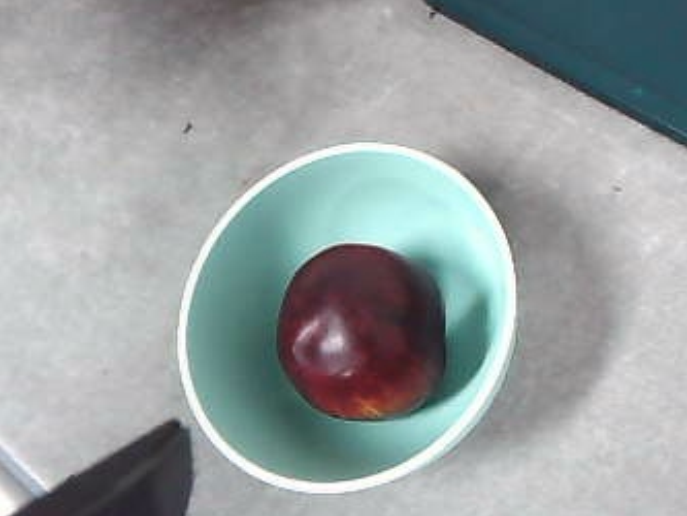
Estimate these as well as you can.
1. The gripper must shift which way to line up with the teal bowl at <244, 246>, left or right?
left
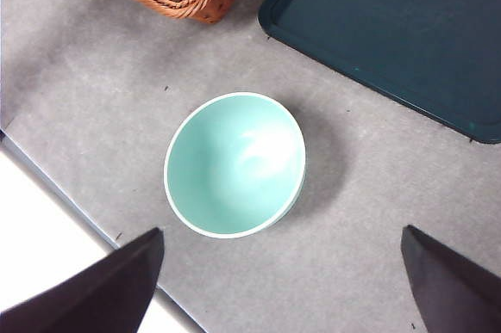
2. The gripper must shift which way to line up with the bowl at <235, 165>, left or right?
left
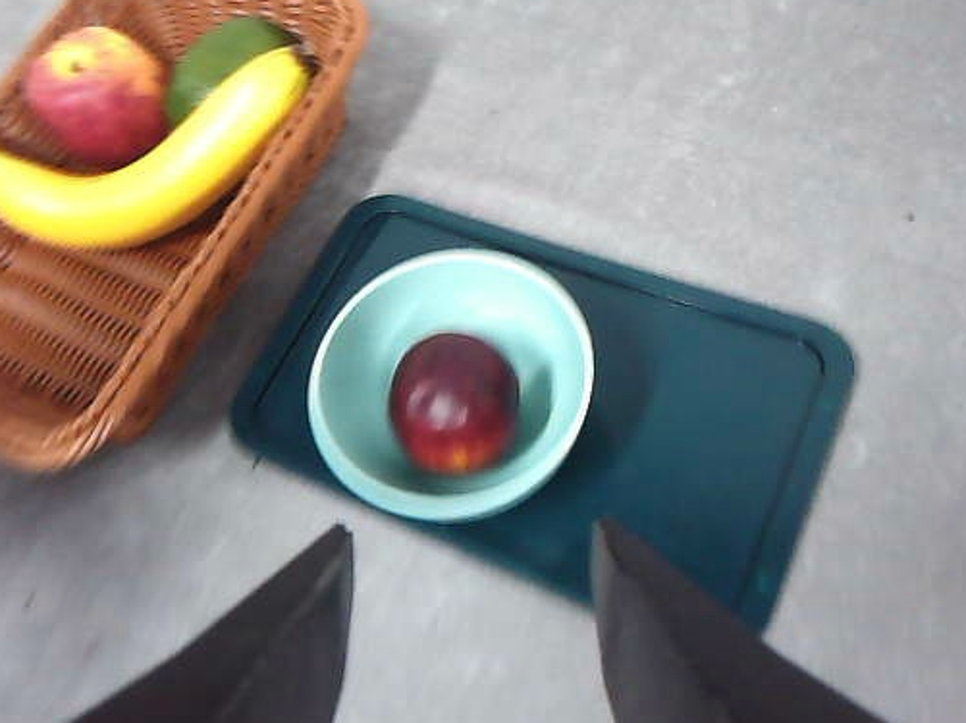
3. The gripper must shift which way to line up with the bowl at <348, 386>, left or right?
left
